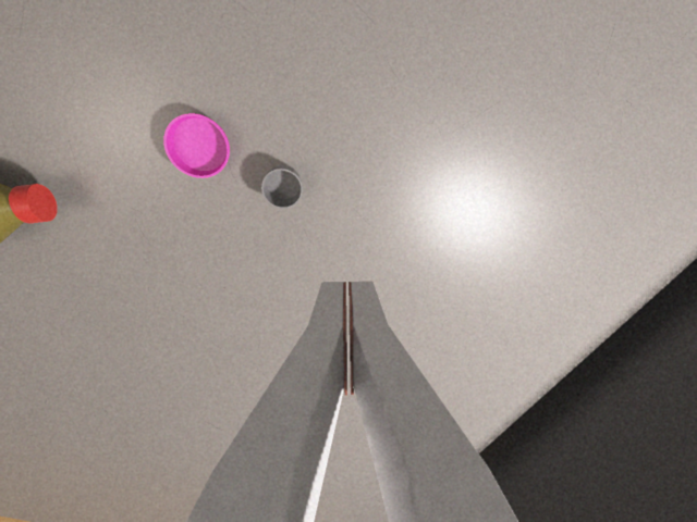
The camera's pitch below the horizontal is 63°.
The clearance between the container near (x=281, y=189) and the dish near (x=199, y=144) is 33 millimetres.
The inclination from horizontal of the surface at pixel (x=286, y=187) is 0°.
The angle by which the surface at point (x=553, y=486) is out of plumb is 0°.
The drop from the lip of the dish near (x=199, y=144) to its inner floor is 12 millimetres.
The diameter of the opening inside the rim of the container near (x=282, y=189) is 33 millimetres.
